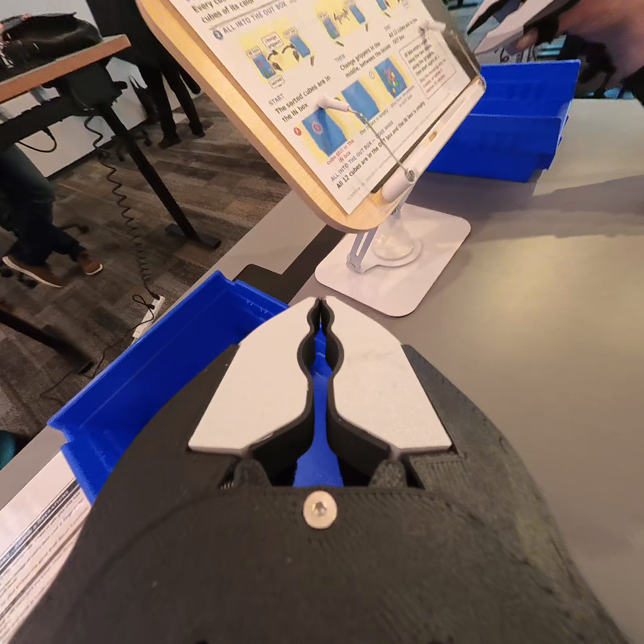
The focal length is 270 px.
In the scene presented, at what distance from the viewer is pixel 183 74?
3.042 meters

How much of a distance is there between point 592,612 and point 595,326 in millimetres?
380

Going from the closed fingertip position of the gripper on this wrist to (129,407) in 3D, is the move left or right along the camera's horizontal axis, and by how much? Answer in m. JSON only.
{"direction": "left", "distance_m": 0.211}

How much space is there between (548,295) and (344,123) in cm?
31.7

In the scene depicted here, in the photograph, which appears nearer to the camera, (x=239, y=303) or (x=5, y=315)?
(x=239, y=303)

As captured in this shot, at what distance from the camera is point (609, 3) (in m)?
0.331

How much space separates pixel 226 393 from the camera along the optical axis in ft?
0.251

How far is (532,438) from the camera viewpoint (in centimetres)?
25.8

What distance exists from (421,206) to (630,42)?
0.992ft

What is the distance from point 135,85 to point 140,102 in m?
0.165

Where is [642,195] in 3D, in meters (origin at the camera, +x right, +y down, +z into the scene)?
(0.478, -0.189, 0.403)

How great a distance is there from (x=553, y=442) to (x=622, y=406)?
3.07 inches

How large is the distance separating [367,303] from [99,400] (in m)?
0.322

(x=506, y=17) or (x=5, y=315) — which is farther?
(x=5, y=315)

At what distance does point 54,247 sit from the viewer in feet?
6.012

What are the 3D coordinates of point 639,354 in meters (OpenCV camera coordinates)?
(0.332, 0.034, 0.283)

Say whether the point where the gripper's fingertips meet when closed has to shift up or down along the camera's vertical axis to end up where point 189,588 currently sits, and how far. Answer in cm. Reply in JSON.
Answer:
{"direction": "down", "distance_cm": 5.0}

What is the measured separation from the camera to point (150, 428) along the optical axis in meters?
0.067

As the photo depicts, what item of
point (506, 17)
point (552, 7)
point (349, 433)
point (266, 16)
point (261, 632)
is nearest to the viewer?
point (261, 632)

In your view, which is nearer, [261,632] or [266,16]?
[261,632]

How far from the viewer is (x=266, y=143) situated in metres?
0.192

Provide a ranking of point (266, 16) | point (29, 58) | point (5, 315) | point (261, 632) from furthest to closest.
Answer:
point (5, 315) → point (29, 58) → point (266, 16) → point (261, 632)

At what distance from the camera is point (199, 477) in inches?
2.26

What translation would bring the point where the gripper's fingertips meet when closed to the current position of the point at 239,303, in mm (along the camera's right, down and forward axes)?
(-103, -13, 198)

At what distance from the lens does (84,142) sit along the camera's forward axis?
3.236 metres

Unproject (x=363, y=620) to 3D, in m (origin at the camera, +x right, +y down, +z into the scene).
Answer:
(0.006, 0.042, 0.038)

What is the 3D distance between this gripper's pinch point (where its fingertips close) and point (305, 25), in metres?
0.241
